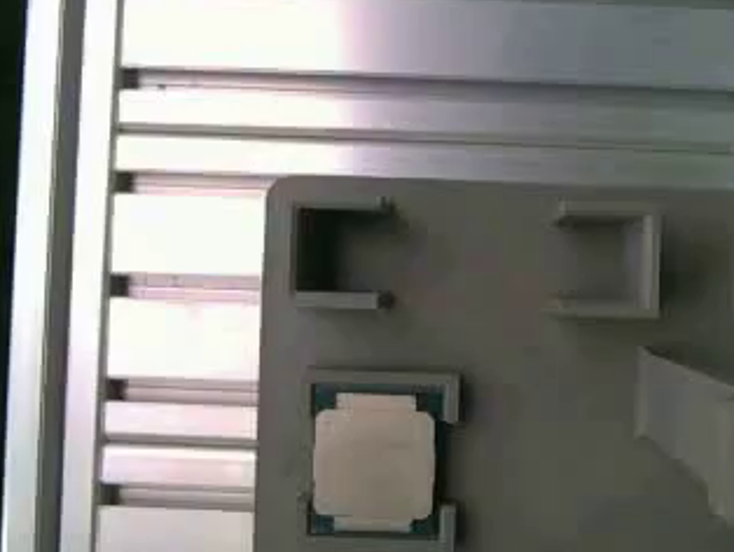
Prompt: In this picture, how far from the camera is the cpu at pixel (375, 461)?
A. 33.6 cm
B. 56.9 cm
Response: A

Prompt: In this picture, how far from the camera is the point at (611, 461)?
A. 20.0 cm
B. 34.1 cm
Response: B

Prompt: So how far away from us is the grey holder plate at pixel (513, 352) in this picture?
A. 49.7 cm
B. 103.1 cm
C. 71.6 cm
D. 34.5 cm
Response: D

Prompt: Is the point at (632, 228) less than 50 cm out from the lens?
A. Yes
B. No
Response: A

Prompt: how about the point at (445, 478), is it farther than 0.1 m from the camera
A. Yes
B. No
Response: A

